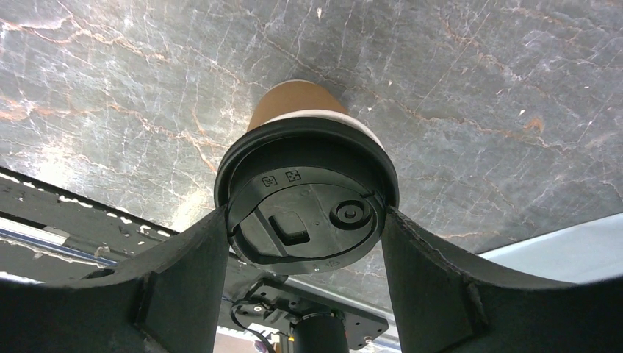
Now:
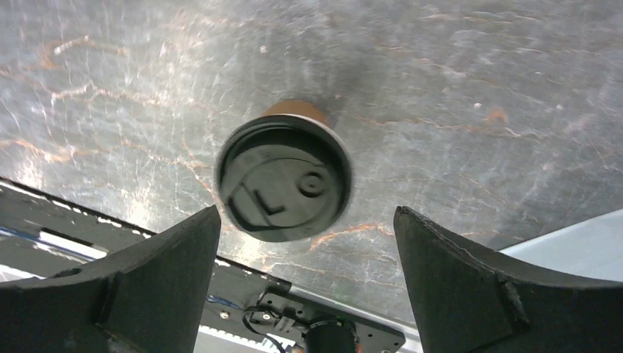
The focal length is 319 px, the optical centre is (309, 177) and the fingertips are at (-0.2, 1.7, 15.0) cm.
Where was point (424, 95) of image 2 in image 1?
[477, 94]
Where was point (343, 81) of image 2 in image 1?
[400, 66]
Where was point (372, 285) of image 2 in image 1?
[370, 278]
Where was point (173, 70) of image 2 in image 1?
[196, 19]
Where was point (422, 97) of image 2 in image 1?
[474, 96]
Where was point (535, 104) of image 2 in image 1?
[572, 117]
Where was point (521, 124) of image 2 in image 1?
[553, 135]
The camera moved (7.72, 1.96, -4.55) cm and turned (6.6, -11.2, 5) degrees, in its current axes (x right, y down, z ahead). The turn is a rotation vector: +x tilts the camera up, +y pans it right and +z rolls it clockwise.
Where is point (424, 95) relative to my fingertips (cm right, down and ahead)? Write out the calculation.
In image 1: (477, 94)
Lens distortion: small
Corrected for the turn = (477, 94) rotated by (-6.6, 11.2, -5) degrees = (553, 105)
Shift in x = 553 - 424 = 129 px
Pixels from centre = 553 - 309 = 244 px
Depth = (focal length * move right - pixels from centre * move ahead) / shift = (319 * 7.72 - 244 * (-4.55)) / 129 = (2462.68 - (-1110.2)) / 129 = 3572.88 / 129 = 27.7 cm
Right of the camera = (x - centre x) * depth / focal length = (424 - 309) * 27.7 / 319 = 10.0 cm
Down from the camera = (y - centre y) * depth / focal length = (95 - 177) * 27.7 / 319 = -7.1 cm
From the fingertips = (right, down, depth) - fingertips = (10.0, -7.1, 27.7) - (-0.2, 1.7, 15.0) = (10.2, -8.8, 12.7) cm
Would closing now pinch that exact spot? no
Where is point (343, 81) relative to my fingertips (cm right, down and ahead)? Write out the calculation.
In image 1: (400, 66)
Lens distortion: small
Corrected for the turn = (400, 66) rotated by (-6.6, 11.2, -5) degrees = (458, 89)
Shift in x = 458 - 343 = 115 px
Pixels from centre = 458 - 309 = 149 px
Depth = (focal length * move right - pixels from centre * move ahead) / shift = (319 * 7.72 - 149 * (-4.55)) / 115 = (2462.68 - (-677.95)) / 115 = 3140.63 / 115 = 27.3 cm
Right of the camera = (x - centre x) * depth / focal length = (343 - 309) * 27.3 / 319 = 2.9 cm
Down from the camera = (y - centre y) * depth / focal length = (81 - 177) * 27.3 / 319 = -8.2 cm
From the fingertips = (right, down, depth) - fingertips = (2.9, -8.2, 27.3) - (-0.2, 1.7, 15.0) = (3.1, -9.9, 12.3) cm
Would closing now pinch that exact spot? no
